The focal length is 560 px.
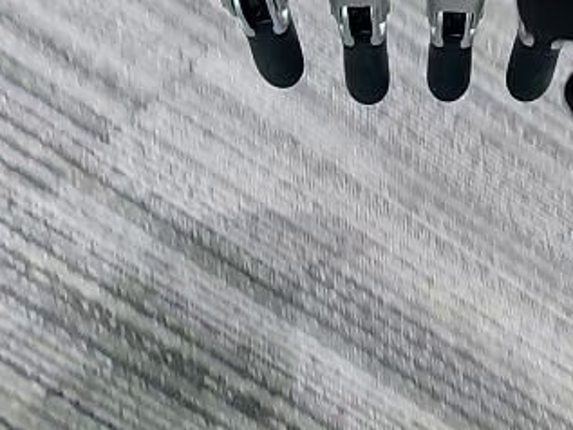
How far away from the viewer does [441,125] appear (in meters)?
0.333

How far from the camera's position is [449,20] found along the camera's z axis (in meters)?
0.153

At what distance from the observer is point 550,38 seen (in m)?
0.065

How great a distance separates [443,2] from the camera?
5.79 inches

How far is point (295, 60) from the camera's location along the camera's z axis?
171 millimetres
